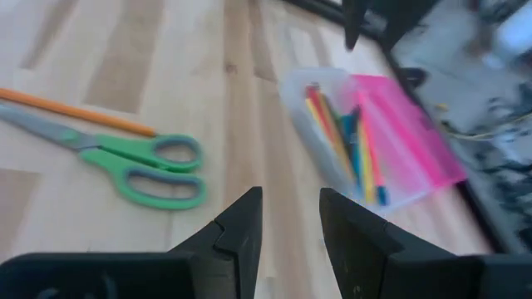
* **side offset the scissors near <136, 166>:** 4.6 in left
* **gripper advance to level with the scissors near <136, 166>:** 4.2 in
